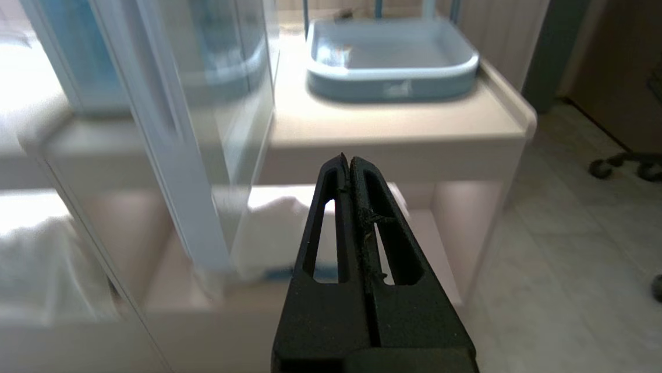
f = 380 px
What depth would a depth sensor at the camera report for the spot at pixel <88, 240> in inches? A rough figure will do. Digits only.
30
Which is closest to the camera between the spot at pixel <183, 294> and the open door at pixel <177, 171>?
open door at pixel <177, 171>
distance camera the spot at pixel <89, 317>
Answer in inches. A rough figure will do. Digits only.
36
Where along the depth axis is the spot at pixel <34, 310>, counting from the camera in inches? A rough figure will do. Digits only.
37
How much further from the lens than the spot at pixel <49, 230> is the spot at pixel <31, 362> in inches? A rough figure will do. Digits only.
7
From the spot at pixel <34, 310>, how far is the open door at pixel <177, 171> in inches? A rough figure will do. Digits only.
37
